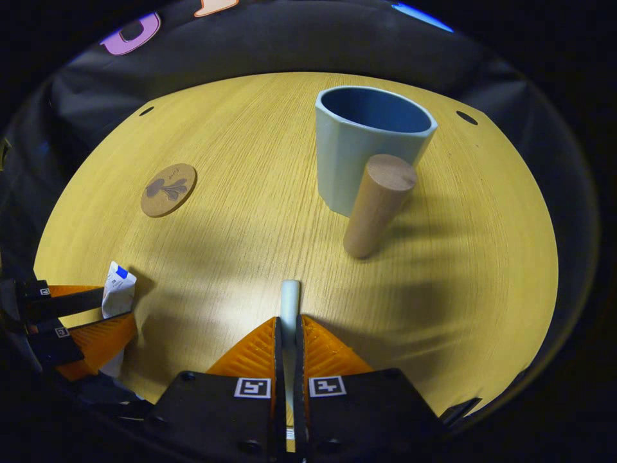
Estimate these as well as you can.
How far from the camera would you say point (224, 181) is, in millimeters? 209
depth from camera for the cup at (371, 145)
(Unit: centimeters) 10.0
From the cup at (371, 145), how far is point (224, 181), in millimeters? 168
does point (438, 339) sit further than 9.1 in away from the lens no
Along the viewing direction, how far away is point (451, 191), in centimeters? 19.5
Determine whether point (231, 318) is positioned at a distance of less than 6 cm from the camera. no
